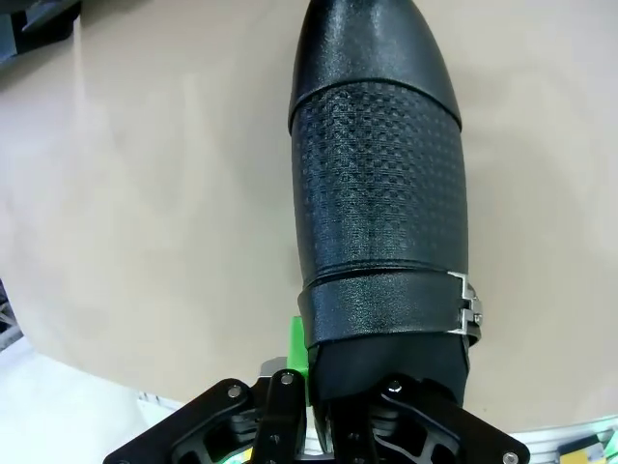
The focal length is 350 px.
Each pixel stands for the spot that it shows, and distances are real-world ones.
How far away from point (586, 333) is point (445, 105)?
0.197 m

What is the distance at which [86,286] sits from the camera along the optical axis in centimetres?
29.6

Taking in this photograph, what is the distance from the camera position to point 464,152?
177 mm

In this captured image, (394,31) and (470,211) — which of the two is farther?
(470,211)

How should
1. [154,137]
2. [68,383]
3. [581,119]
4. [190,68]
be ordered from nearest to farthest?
[581,119] → [190,68] → [154,137] → [68,383]

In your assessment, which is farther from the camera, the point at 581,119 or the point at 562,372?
the point at 562,372

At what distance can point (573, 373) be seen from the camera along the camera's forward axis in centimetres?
20.0

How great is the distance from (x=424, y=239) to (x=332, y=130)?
49 millimetres

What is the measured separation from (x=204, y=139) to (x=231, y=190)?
3.8cm

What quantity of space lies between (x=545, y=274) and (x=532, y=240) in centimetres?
2.6

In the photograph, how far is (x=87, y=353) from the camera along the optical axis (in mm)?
338

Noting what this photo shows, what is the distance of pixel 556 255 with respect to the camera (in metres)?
0.180

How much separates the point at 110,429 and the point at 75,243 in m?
1.654

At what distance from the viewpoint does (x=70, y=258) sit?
29.1 cm

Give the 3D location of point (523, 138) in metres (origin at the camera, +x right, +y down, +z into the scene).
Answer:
(0.119, -0.056, 0.165)

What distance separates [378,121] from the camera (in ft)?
0.386

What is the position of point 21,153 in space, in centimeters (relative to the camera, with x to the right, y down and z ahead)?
(-30.2, -9.0, 26.9)

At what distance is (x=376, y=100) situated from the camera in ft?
0.388

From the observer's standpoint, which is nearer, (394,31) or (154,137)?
(394,31)

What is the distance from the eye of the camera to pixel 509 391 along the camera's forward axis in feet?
0.716

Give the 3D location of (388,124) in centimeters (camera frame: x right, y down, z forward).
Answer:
(2.8, -4.1, 11.8)

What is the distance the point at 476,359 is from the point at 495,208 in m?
0.107

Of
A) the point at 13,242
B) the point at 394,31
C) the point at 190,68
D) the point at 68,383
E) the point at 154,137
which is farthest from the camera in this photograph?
the point at 68,383
